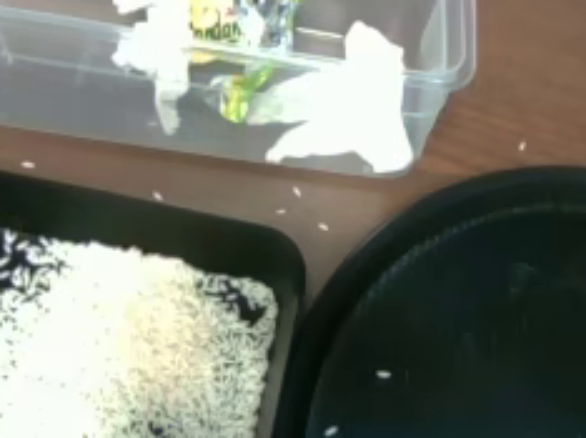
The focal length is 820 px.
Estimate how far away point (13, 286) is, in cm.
40.1
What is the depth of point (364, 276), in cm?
43.2
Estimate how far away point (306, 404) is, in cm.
38.6
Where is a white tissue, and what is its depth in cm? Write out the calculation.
Location: (344, 98)
Edge pixels: (256, 97), (401, 97)
Size in pixels = 401 − 256 = 145 px
Physical size ≈ 7.6 cm
Distance = focal length × physical size / size in pixels = 820 × 7.6 / 145 = 43.0 cm
